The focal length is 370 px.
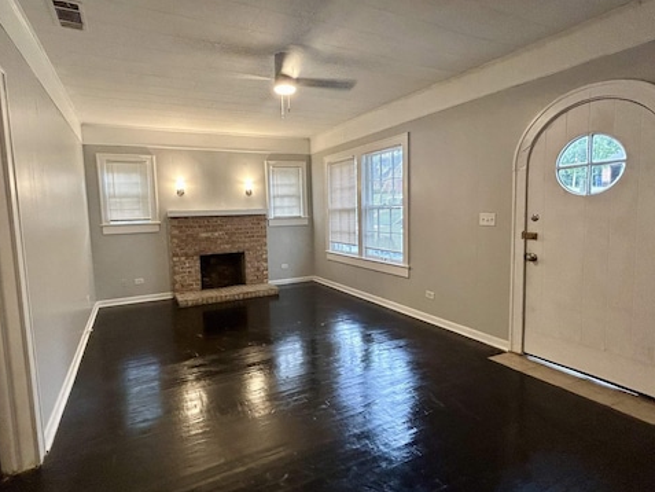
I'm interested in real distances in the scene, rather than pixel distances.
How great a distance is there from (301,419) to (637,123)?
9.71ft

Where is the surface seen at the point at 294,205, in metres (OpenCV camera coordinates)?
(-0.63, -0.74, 6.63)

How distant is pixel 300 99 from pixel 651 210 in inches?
129

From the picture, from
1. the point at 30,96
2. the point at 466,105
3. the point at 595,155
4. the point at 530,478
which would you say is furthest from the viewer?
the point at 466,105

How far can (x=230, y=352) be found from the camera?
3.49 m

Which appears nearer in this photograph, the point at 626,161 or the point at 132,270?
the point at 626,161

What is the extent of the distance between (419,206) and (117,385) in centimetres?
352

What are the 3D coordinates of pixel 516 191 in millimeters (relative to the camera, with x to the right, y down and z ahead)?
(1638, -478, 3338)

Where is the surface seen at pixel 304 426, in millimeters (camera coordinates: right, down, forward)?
(-157, 1127, 2311)

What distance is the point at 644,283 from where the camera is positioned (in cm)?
264

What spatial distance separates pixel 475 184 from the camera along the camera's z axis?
371 centimetres

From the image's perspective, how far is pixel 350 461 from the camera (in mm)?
2004

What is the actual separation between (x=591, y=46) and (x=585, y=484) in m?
2.78

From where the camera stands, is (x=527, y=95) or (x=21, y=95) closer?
(x=21, y=95)

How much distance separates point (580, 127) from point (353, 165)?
10.0 ft

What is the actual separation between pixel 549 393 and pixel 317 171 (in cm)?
474

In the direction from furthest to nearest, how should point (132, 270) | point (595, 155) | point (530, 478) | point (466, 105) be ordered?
point (132, 270) > point (466, 105) > point (595, 155) > point (530, 478)

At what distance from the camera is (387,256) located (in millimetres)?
5042

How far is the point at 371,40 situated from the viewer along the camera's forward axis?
9.10 ft

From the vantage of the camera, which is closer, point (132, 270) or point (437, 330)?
point (437, 330)

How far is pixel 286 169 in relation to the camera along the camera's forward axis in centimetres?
651

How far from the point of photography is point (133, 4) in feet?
6.92

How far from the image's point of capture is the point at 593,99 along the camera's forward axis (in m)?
2.78
